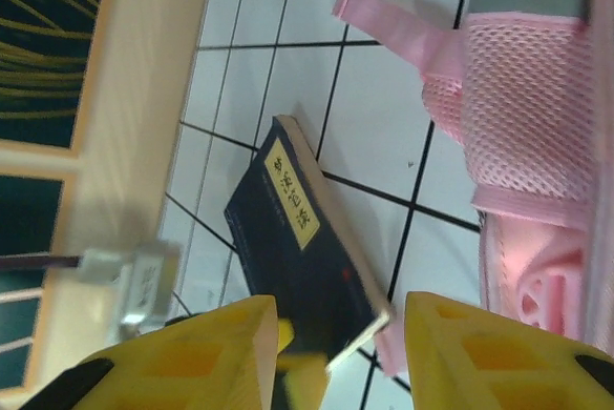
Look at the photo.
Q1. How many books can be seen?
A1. Just one.

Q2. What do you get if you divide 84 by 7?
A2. Dividing 84 by 7 gives 12.

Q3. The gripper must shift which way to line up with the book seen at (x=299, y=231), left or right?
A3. To reach the book seen at (x=299, y=231), the hand has to go left.

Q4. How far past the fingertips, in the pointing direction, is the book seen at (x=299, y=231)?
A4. The along-axis distance from the fingertips to the book seen at (x=299, y=231) works out to 186 millimetres.

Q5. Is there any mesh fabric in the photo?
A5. Yes, there is pink mesh fabric on the right side.

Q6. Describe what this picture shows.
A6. Yellow gripper fingers are near a dark blue book with a yellow title label, which lies on a white surface with black grid lines beside a pink mesh item and a pale wooden frame.

